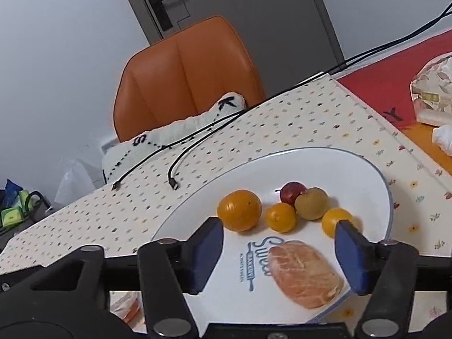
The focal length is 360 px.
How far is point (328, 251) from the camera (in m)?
0.251
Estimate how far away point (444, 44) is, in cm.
53.2
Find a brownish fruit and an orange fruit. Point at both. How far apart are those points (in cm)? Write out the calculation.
Brownish fruit: at (310, 205), depth: about 27.5 cm
Orange fruit: at (239, 212), depth: about 29.0 cm
Offset across the image: about 5.8 cm
Depth offset = 29.0 - 27.5 = 1.5 cm
Total distance = sqrt(offset across the image^2 + depth offset^2) = sqrt(5.8^2 + 1.5^2) = 6.0 cm
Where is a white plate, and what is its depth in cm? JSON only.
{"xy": [239, 293], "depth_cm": 25.2}
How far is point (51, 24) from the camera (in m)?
1.459
